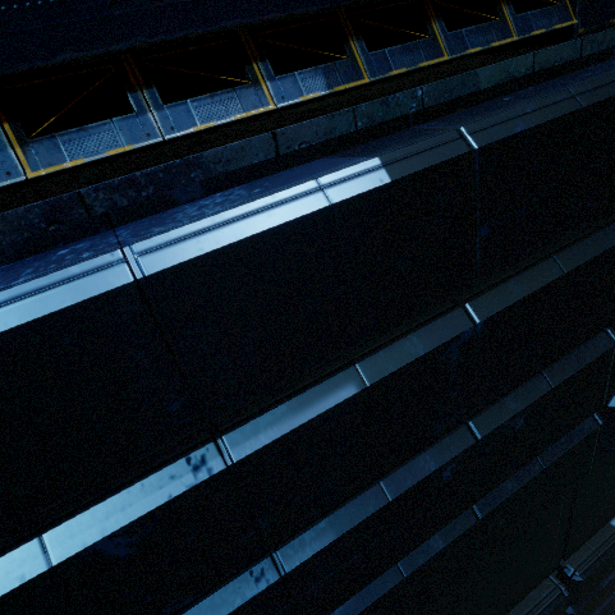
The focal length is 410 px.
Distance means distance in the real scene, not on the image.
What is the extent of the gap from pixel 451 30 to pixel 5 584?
3.29m

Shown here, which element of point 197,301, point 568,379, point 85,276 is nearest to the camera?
point 85,276

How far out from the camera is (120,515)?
1680 millimetres

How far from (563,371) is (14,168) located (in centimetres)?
349

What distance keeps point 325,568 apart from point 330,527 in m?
0.28

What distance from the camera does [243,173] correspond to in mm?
1811

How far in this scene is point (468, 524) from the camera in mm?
3172

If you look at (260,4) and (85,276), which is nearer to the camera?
(85,276)

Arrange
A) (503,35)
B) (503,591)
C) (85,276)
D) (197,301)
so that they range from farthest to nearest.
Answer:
(503,591) → (503,35) → (197,301) → (85,276)

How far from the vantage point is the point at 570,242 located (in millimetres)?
2643

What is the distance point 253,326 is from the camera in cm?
162

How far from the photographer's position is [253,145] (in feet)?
5.87

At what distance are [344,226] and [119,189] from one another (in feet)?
2.94

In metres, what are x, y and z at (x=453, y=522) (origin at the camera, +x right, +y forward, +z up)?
(1.13, 3.16, -1.67)

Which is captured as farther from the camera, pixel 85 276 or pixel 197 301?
pixel 197 301

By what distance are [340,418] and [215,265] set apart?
1041 mm

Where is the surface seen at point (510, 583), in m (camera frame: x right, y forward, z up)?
(2.36, 4.70, -3.20)

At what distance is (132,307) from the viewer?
1.37 meters

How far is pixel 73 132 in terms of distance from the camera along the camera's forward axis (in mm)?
1526

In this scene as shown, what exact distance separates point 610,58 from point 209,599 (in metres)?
4.05

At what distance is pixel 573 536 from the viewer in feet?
16.9

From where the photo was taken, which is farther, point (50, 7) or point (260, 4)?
point (260, 4)

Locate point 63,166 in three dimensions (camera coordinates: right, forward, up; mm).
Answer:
(-888, 1501, 511)
